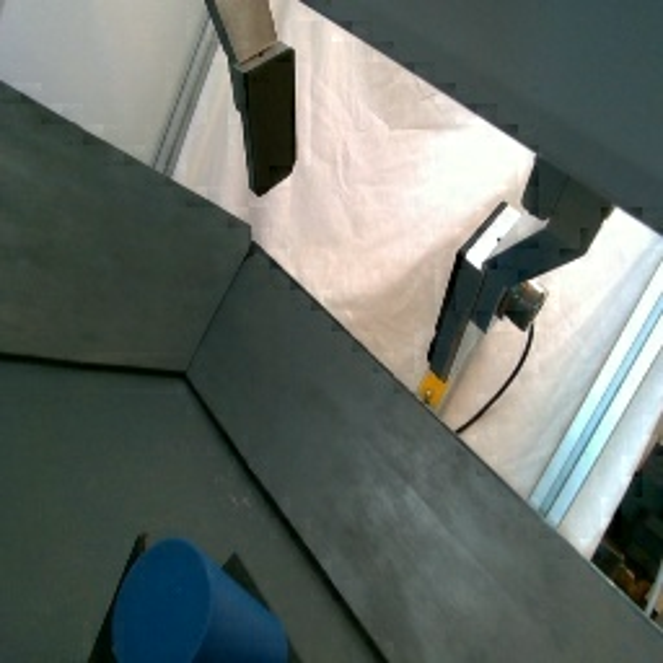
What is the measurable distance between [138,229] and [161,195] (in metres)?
0.056

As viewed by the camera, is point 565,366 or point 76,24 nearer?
point 565,366

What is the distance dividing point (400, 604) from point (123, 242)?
0.434 meters

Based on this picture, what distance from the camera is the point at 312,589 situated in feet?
1.299

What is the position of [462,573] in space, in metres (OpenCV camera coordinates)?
(0.140, 0.181, 0.407)

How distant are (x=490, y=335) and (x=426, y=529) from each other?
0.820 feet

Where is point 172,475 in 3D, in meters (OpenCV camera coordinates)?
(-0.150, 0.105, 0.401)

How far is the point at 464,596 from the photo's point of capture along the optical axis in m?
0.396

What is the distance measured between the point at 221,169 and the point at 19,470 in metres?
0.696

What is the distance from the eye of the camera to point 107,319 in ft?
1.513

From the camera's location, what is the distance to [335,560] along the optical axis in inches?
16.35

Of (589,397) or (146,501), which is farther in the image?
(589,397)

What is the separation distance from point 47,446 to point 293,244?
494mm

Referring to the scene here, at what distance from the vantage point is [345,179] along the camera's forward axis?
2.406 ft

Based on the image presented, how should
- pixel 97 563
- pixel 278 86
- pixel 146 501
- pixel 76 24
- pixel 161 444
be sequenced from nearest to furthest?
1. pixel 278 86
2. pixel 97 563
3. pixel 146 501
4. pixel 161 444
5. pixel 76 24

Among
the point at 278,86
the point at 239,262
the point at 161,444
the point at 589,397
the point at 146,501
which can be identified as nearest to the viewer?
the point at 278,86

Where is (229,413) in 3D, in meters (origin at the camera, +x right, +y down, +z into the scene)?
(-0.119, 0.074, 0.512)

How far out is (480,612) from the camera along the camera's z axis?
38.8 centimetres

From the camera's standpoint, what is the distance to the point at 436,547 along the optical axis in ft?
1.380

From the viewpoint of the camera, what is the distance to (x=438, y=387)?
1.849 feet

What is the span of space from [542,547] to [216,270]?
49.5 cm

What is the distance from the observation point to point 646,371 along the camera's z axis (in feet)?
1.555

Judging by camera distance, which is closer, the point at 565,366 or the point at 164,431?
the point at 164,431
